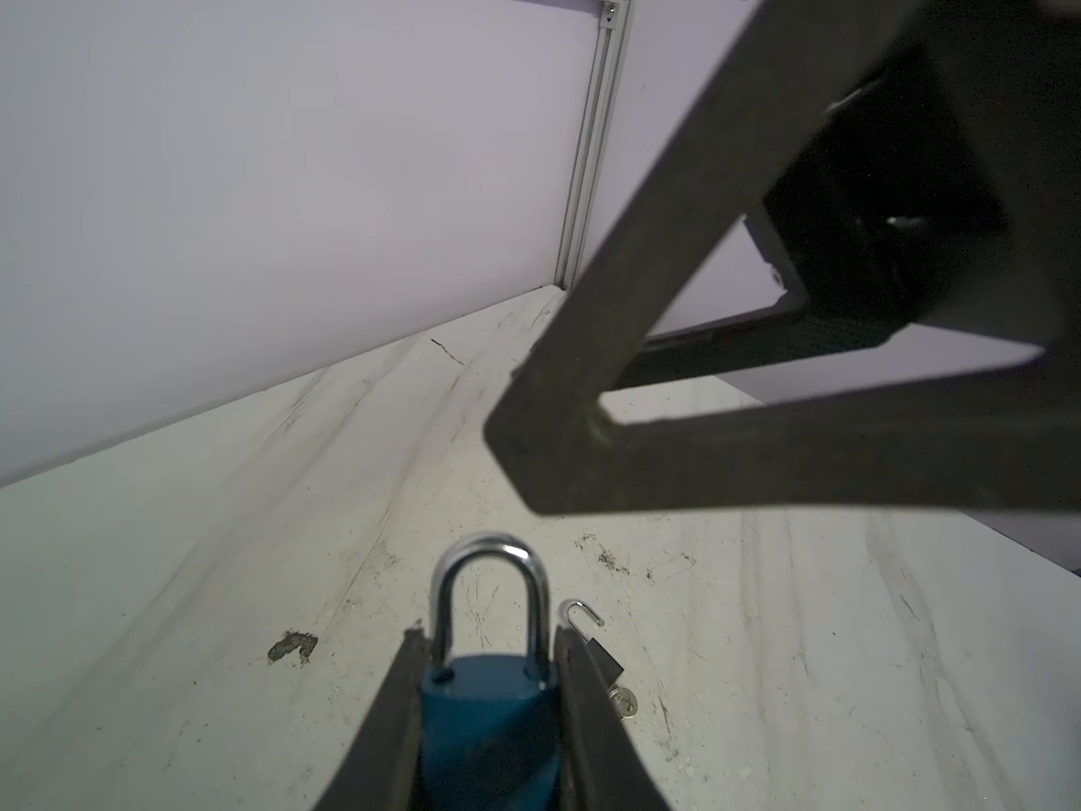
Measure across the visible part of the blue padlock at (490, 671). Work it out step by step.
Actual size: about 2.2 cm
Opposite edges: (425, 671), (550, 671)
Size in the image = 550 - 425 = 125 px
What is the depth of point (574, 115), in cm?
67.7
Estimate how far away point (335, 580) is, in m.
0.358
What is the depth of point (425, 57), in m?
0.488
